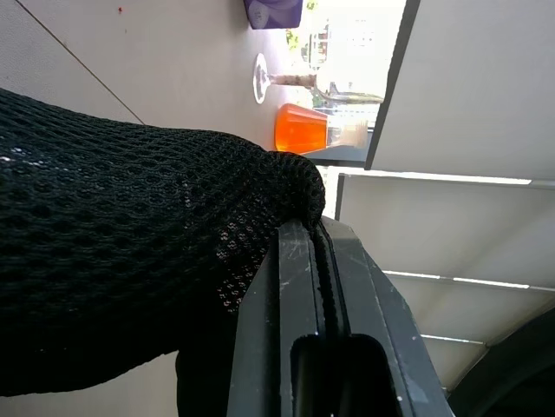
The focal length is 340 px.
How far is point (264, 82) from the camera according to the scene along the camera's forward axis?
1.587 feet

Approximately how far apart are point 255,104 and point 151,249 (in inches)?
16.78

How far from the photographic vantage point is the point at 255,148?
11.8 cm

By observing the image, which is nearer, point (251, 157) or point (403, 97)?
point (251, 157)

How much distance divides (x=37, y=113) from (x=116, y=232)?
46mm

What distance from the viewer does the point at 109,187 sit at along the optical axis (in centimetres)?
8.0

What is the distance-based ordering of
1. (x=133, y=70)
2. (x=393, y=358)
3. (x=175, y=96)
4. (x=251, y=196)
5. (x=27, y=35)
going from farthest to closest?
1. (x=175, y=96)
2. (x=133, y=70)
3. (x=27, y=35)
4. (x=251, y=196)
5. (x=393, y=358)

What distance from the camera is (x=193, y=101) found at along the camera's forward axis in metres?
0.28

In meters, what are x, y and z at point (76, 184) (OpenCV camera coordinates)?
(-0.046, -0.005, 0.077)

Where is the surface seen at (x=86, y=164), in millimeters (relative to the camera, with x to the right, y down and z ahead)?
(-47, -10, 83)

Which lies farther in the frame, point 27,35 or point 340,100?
point 340,100

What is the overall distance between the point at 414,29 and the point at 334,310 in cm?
90.7

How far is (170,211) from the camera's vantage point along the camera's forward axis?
0.272 ft

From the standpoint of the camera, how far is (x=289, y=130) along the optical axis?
0.60m

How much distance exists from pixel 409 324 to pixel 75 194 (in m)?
0.07

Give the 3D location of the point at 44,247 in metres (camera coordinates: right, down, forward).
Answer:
(-0.048, 0.008, 0.068)

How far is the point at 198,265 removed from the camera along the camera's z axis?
0.08 metres

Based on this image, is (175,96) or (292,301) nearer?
(292,301)

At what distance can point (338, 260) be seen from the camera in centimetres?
7.1

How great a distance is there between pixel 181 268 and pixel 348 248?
39 mm

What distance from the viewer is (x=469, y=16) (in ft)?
2.42

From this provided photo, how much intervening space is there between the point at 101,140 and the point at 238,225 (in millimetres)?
45

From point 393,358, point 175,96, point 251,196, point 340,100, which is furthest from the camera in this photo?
point 340,100
